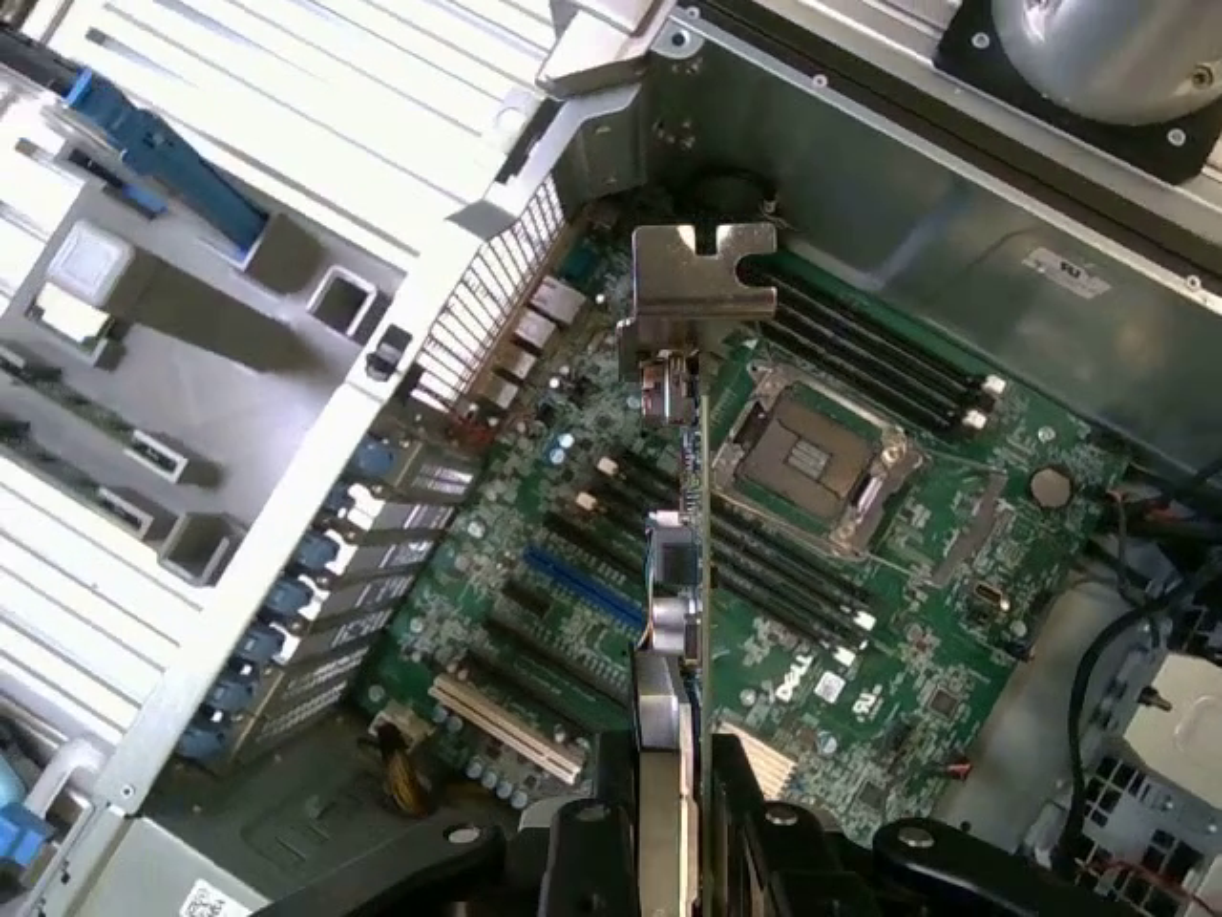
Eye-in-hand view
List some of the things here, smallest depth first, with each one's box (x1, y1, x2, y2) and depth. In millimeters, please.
black cable: [1128, 455, 1222, 514]; 334 mm
black cable: [1052, 554, 1222, 879]; 344 mm
black cable: [1128, 516, 1222, 546]; 371 mm
black cable: [1109, 491, 1142, 604]; 373 mm
black cable: [1083, 541, 1151, 596]; 377 mm
silver metal cylinder: [993, 0, 1222, 124]; 378 mm
green motherboard: [359, 241, 1127, 842]; 381 mm

